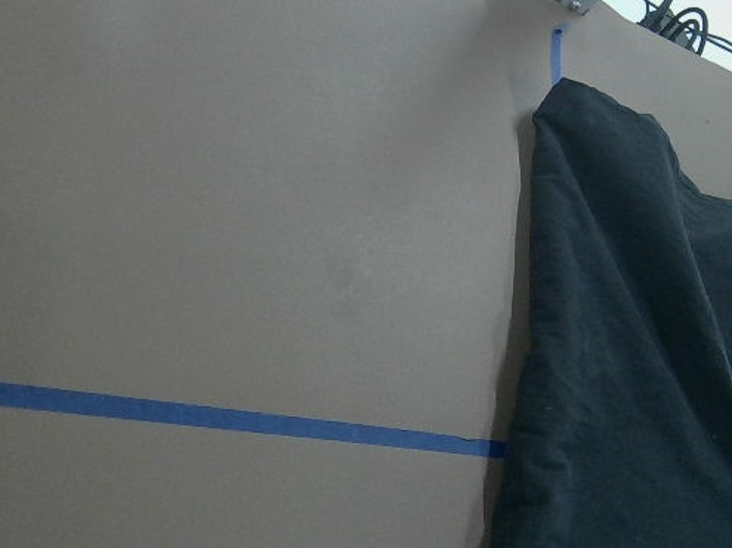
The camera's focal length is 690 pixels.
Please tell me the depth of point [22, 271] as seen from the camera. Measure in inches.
12.5 inches
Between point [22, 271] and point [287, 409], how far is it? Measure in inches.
5.5 inches
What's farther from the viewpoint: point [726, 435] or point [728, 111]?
Point [728, 111]
